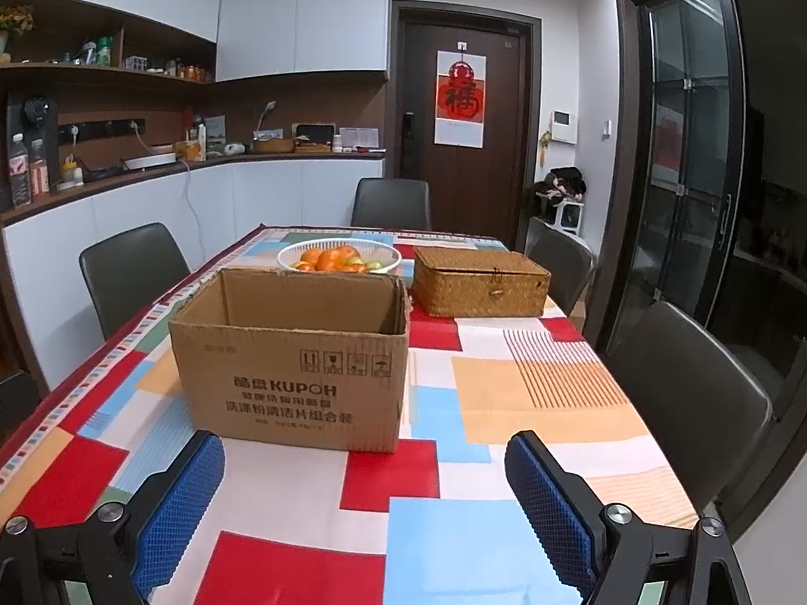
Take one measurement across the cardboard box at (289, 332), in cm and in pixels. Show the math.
Actual size: about 20.7 cm
Edge pixels: (279, 444), (295, 269)
Apparent size = sqrt((295 - 279)^2 + (444 - 269)^2) = 176 px
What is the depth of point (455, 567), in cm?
27.0
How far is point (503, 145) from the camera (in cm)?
226.9
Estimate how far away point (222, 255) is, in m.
1.019
